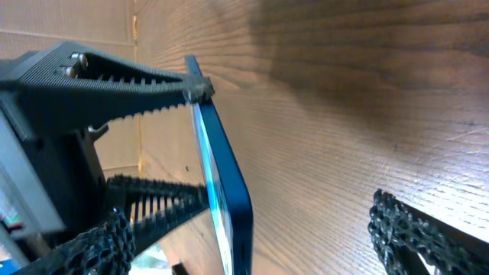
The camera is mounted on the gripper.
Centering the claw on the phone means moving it 3 mm left and 26 mm up.
